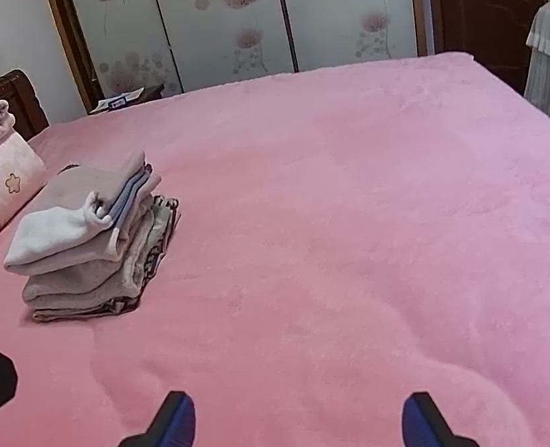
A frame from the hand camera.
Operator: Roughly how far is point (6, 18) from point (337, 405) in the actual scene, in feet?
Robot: 8.0 feet
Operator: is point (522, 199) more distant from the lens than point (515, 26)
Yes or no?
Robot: No
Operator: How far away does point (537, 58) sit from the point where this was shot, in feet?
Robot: 5.3 feet
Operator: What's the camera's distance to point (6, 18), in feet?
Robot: 5.5 feet
